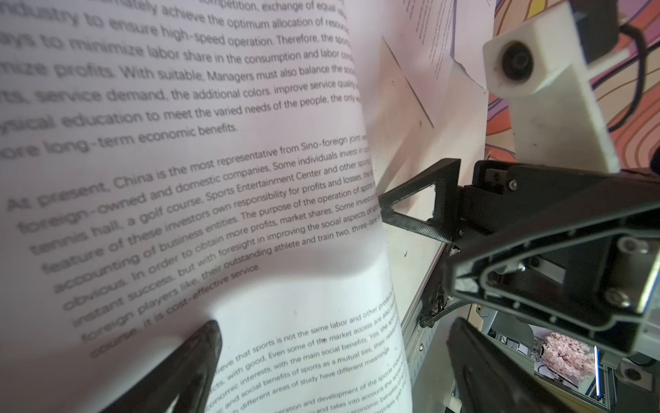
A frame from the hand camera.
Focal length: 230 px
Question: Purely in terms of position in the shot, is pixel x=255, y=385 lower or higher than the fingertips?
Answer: Lower.

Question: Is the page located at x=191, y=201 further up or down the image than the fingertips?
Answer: Up.

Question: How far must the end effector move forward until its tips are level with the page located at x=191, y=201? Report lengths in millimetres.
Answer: 14 millimetres.

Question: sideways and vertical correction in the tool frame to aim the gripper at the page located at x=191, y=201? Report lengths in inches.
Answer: 2.0 inches left / 2.0 inches up.

